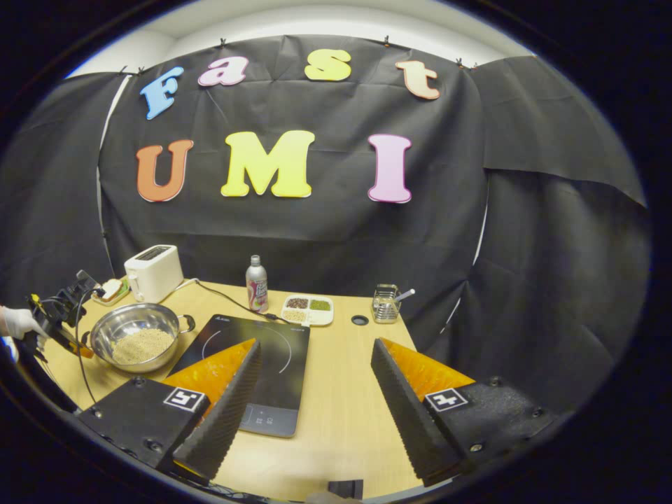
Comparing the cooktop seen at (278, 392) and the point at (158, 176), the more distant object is the point at (158, 176).
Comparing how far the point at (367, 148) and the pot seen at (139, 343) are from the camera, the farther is the point at (367, 148).
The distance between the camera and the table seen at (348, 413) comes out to 13.0 in.
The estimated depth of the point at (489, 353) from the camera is 27.7 in.
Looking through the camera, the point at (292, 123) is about 29.7 in away.
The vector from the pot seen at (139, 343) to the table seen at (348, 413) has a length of 21.2 in.
